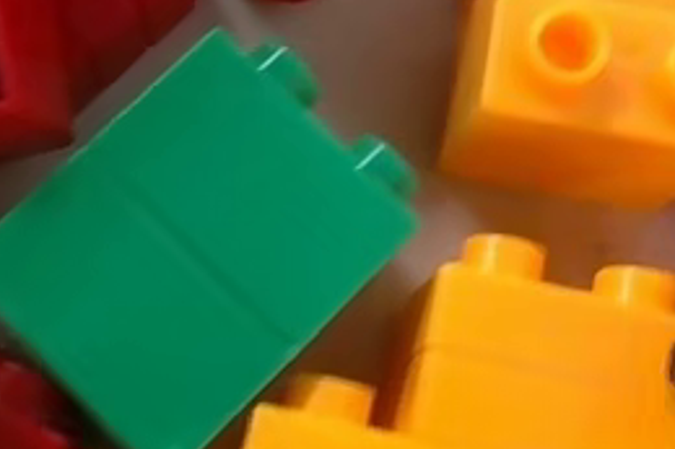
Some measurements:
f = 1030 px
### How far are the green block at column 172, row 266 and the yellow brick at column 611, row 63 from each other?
0.051 metres

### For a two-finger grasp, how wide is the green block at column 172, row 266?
0.037 metres

